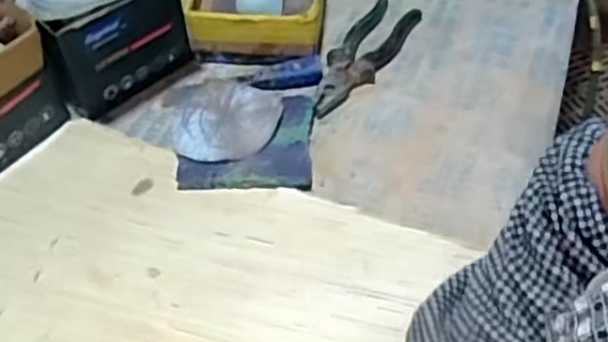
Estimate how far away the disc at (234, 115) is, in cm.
68.9
